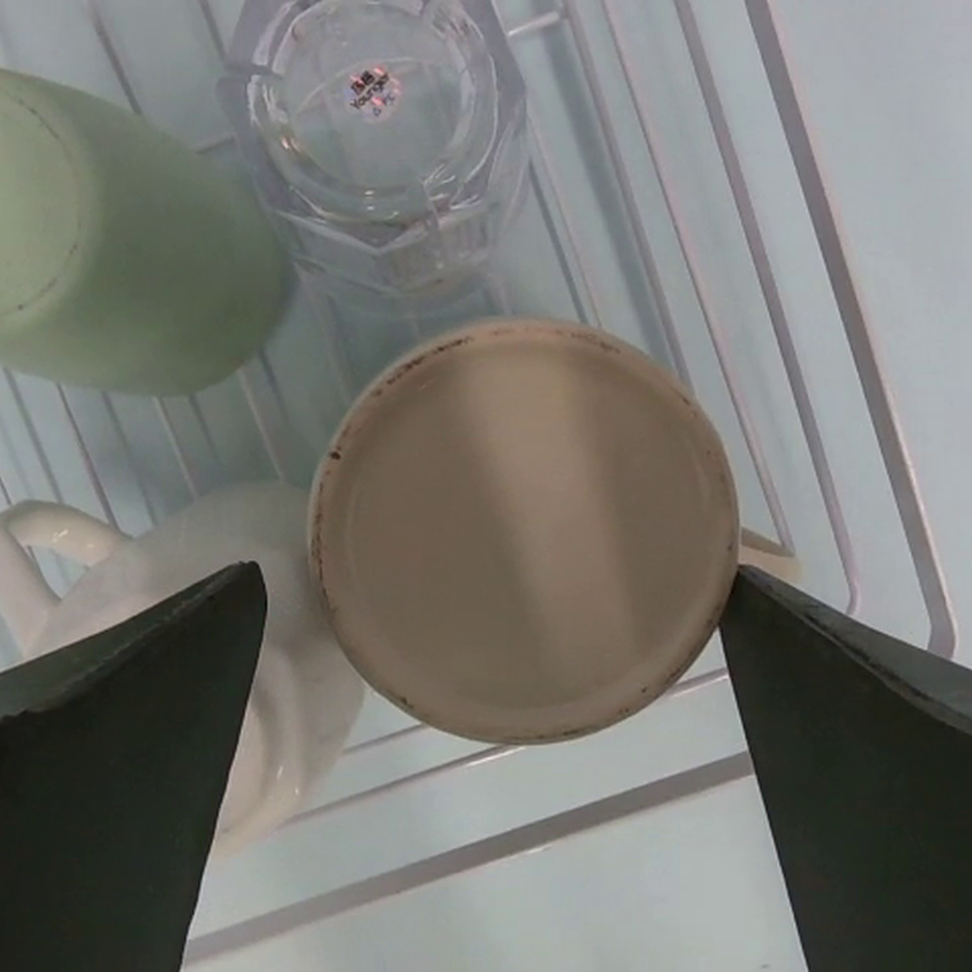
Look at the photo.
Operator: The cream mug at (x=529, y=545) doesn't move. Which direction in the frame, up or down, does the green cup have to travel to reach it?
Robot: down
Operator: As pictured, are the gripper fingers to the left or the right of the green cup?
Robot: right
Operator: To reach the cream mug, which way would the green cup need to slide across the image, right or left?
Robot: right
